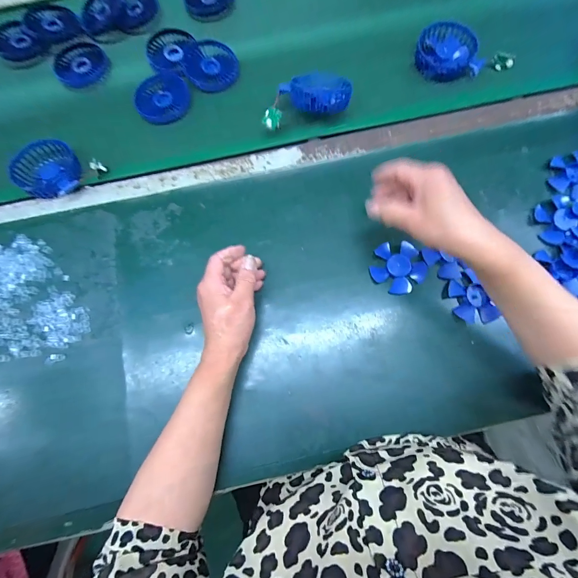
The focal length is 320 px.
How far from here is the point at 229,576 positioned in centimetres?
24.3

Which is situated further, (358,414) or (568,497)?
(358,414)

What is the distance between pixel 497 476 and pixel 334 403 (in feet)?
0.578

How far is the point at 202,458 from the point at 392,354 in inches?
9.92

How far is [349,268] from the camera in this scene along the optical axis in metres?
0.433

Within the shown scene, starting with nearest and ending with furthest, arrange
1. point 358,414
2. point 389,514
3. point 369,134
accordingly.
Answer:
point 389,514, point 358,414, point 369,134

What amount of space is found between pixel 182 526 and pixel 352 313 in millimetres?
297

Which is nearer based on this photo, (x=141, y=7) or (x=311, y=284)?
(x=311, y=284)

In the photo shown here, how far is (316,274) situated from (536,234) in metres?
0.306

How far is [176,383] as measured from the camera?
397mm

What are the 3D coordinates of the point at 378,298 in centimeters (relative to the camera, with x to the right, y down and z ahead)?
(12.0, 1.3, 42.5)

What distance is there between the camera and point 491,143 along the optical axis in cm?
46.6

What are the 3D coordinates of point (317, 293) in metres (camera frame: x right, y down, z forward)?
(0.039, 0.006, 0.430)

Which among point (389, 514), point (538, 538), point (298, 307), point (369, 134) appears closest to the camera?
point (538, 538)

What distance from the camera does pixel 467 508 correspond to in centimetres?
23.3

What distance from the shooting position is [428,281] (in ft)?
1.393

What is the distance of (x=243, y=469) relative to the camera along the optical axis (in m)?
0.371

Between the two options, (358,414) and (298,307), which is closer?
(358,414)

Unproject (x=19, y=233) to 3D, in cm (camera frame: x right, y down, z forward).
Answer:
(-37.3, -7.7, 44.0)

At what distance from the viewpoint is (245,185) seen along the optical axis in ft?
1.511

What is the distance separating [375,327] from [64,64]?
2.095 ft

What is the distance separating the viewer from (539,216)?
43.9 centimetres

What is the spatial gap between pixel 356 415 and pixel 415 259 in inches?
8.44
